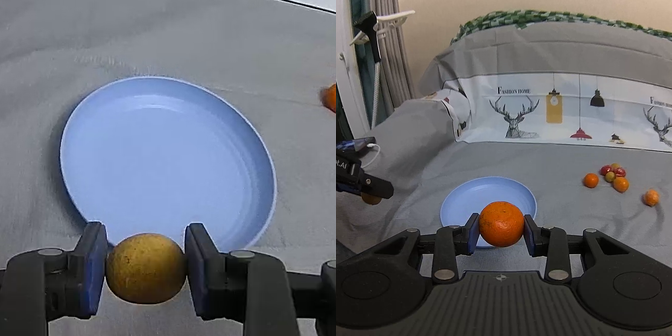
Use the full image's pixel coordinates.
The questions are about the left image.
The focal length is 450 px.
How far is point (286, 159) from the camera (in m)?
0.45
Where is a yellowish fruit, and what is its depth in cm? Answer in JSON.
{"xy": [145, 266], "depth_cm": 12.4}
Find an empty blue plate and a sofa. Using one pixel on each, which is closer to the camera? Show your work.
Empty blue plate: pixel (166, 155), depth ≈ 41.6 cm
Sofa: pixel (220, 37), depth ≈ 54.9 cm
Comparison: 41.6 < 54.9
Closer to the camera: empty blue plate
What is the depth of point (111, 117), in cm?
42.2
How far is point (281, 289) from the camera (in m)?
0.09
